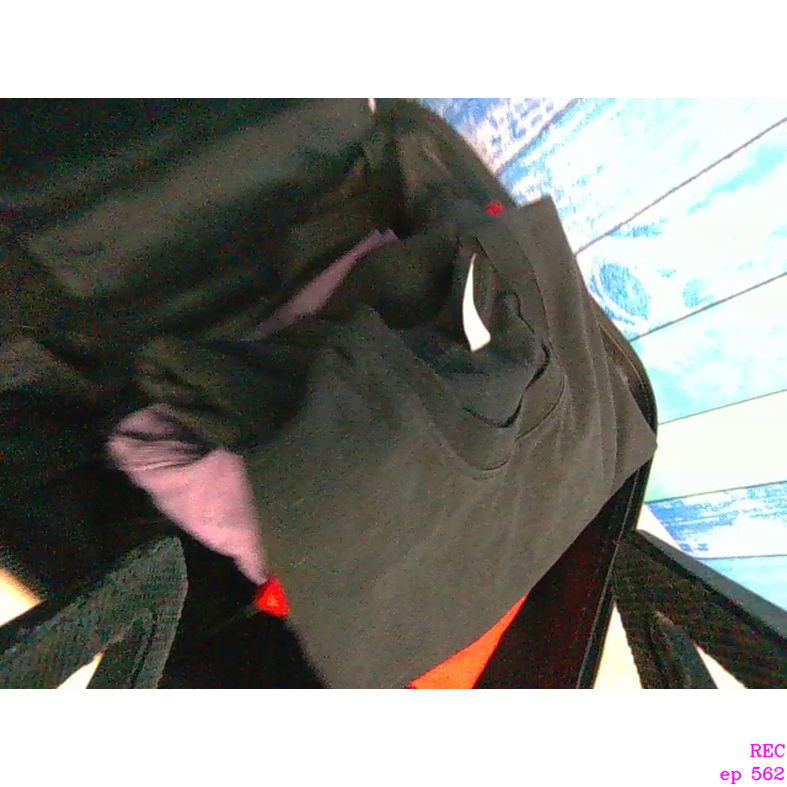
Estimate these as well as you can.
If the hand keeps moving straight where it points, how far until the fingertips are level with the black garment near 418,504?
77 mm.
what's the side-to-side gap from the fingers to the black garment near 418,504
8 mm right.
